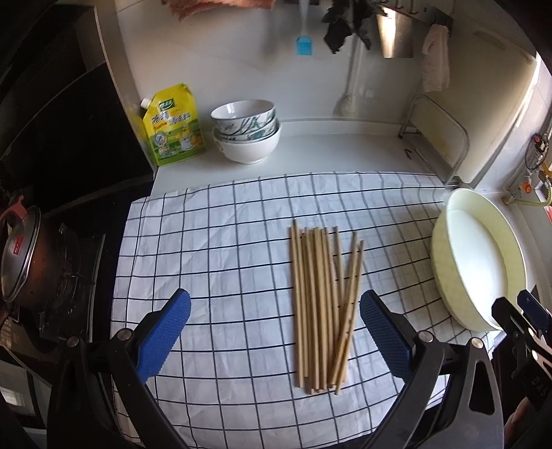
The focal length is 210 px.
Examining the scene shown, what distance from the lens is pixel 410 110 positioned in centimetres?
41.9

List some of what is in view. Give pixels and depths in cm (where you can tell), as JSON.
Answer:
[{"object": "pot", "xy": [21, 256]}, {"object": "yellow pouch", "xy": [173, 128], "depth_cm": 38.9}, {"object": "metal rack", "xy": [466, 142]}, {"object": "round white basin", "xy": [445, 256], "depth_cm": 24.2}, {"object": "white checked cloth", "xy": [224, 249], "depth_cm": 32.1}]

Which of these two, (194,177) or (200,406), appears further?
(194,177)

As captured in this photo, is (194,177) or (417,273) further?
(194,177)

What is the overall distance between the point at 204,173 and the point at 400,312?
450 millimetres

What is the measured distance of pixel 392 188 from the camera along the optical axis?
1.218 feet

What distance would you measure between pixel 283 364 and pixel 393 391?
16.6 cm

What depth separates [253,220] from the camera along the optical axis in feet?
1.139

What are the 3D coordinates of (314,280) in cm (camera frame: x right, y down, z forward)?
(5.5, 6.9, 28.8)

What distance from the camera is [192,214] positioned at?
13.90 inches

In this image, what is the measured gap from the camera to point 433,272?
0.283 meters

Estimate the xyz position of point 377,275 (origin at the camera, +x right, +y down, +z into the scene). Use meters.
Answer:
(0.158, 0.067, 0.296)

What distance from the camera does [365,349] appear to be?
0.239 m

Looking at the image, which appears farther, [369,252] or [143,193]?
[143,193]

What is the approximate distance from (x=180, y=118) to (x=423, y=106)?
593 millimetres

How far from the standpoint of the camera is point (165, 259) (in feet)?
1.021

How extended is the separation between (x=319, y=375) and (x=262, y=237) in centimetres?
22.0

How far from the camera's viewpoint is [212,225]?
0.343 m
